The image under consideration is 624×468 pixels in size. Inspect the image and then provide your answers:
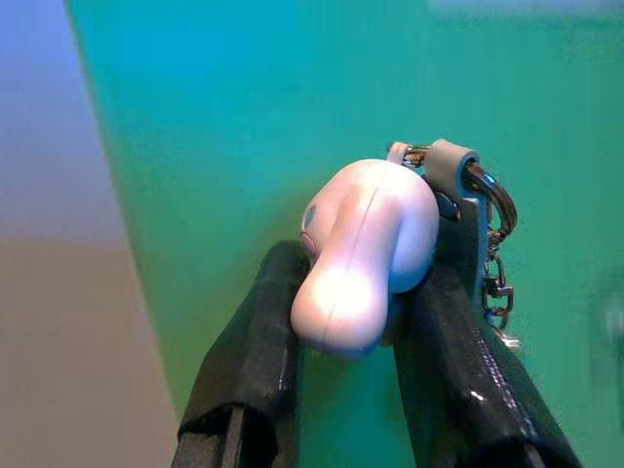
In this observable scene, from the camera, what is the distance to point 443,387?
61mm

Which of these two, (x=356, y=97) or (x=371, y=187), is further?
(x=356, y=97)

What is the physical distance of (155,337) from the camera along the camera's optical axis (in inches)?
4.14

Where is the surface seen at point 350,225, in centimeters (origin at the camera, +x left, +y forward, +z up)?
(-0.6, 7.2, 0.1)

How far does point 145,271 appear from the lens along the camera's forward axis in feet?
0.331

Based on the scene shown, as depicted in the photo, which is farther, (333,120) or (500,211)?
(333,120)

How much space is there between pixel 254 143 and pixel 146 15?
3.9 cm

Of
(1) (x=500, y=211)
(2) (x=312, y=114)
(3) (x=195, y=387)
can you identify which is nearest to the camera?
(3) (x=195, y=387)

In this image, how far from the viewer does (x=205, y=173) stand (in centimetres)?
10.2

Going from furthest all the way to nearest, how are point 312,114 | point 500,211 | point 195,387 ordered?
1. point 312,114
2. point 500,211
3. point 195,387

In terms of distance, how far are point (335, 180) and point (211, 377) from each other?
0.044 meters

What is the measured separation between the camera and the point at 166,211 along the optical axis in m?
0.100

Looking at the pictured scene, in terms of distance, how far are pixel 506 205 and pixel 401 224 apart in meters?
0.030

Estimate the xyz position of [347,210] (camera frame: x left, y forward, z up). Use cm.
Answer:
(-0.6, 7.5, 0.4)

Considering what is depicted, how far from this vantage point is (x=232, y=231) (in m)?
0.105

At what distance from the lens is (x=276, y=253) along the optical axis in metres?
0.090

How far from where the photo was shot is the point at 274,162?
10.8cm

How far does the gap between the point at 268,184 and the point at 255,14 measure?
0.045m

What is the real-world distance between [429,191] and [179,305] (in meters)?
0.068

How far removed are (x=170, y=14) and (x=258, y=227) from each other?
0.057 metres

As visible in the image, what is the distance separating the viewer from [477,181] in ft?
0.278

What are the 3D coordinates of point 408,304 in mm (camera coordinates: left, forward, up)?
(-18, 79, -14)

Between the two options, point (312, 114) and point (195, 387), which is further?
point (312, 114)
